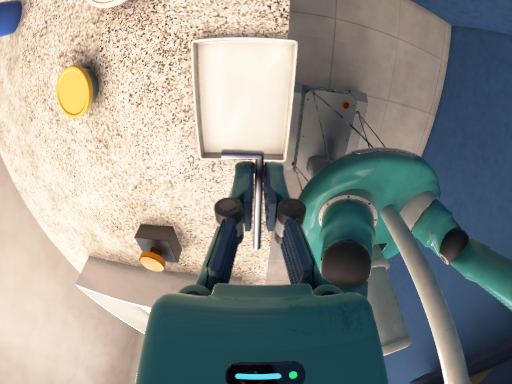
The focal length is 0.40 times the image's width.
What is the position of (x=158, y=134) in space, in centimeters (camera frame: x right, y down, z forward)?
(-14.2, -8.4, 26.4)

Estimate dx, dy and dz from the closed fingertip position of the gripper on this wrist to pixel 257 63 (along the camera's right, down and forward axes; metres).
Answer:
(0.000, -0.149, 0.070)

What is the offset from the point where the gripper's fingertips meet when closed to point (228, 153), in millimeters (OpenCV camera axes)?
(-20, -22, -7)

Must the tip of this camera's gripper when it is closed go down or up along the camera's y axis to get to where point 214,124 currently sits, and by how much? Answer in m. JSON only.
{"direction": "up", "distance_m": 0.087}

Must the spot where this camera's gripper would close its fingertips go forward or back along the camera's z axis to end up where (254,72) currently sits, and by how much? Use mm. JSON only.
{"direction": "forward", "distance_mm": 77}

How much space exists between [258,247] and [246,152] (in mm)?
99

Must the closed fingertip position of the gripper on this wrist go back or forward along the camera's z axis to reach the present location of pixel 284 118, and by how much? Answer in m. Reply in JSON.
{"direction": "forward", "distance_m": 0.114}

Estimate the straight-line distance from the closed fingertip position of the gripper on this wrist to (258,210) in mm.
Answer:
29

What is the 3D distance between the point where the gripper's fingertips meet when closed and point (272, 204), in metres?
0.032

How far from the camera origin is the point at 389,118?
114.1 centimetres

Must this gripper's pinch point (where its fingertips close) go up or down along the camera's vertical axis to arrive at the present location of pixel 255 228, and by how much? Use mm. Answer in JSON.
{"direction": "down", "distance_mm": 35}

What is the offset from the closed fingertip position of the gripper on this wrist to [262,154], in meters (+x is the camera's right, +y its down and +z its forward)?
(0.002, -0.021, -0.007)

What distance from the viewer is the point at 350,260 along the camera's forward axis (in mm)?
324

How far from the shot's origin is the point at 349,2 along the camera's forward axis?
0.701 m

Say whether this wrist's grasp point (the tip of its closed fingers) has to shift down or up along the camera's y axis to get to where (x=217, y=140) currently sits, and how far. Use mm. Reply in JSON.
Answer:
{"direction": "up", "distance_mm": 68}

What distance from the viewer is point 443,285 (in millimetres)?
927

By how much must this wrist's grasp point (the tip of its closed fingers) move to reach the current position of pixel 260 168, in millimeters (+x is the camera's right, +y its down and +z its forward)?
(1, -13, -1)

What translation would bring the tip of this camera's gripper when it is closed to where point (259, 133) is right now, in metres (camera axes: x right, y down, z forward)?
(0.003, -0.075, 0.128)
